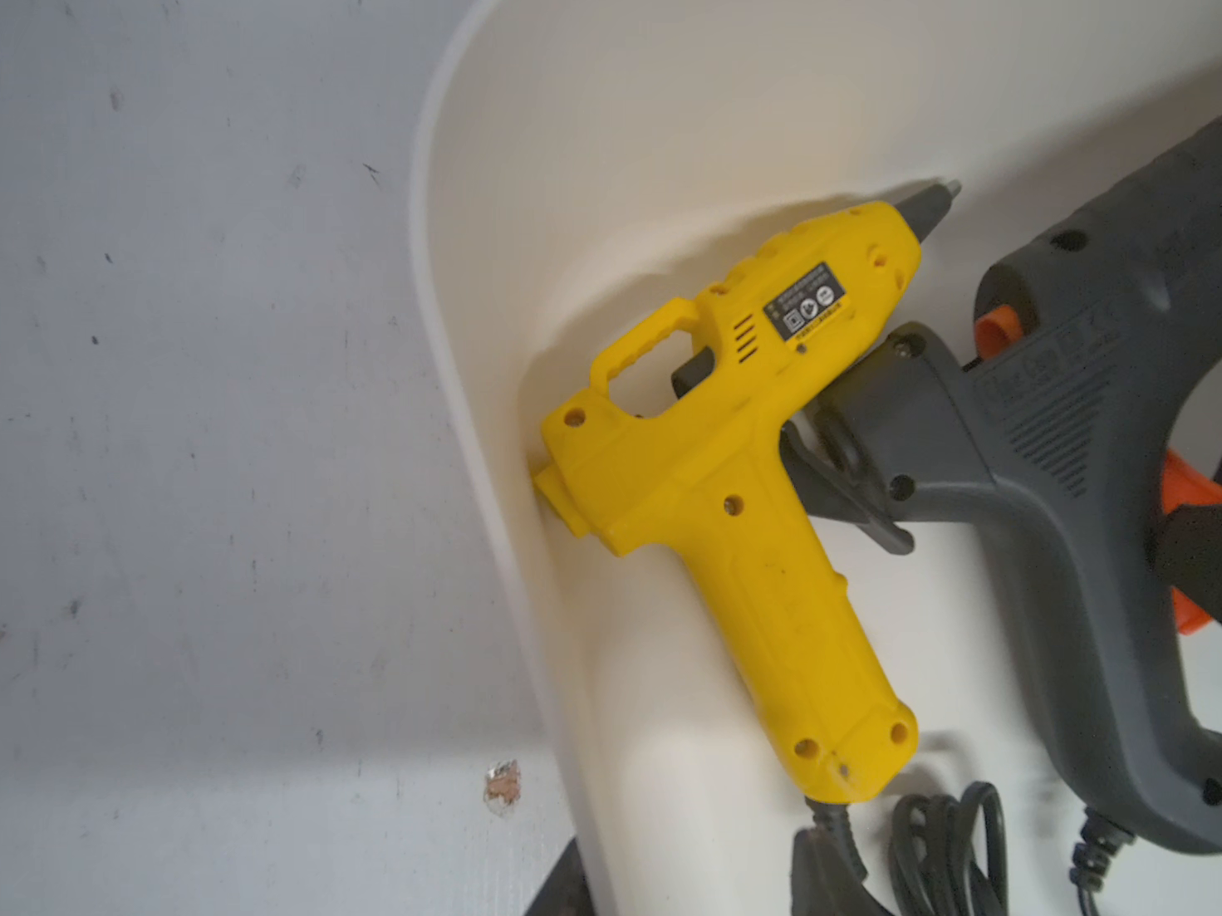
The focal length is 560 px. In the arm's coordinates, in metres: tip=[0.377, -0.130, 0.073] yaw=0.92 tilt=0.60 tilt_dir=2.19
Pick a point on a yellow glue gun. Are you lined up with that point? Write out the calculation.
Yellow glue gun: pixel (678, 480)
Where the gripper would land if it went straight down: (606, 730)
Offset right in the picture ≈ 0.012 m
Offset up in the picture ≈ 0.058 m
Picture right, in the arm's axes = (cos(yaw), sin(yaw)) = (cos(0.92), sin(0.92)) = (0.606, 0.796)
Picture up, in the arm's axes = (-sin(yaw), cos(yaw)) = (-0.796, 0.606)
Move = offset right × picture right + offset up × picture up = 0.012 × (0.606, 0.796) + 0.058 × (-0.796, 0.606) = (-0.039, 0.045) m
New position = tip + move = (0.377, -0.130) + (-0.039, 0.045) = (0.338, -0.085) m
Distance to move = √((-0.039)² + 0.045²) = 0.060 m
Lined up (within 0.02 m)? 0.060 ≥ 0.02, so no
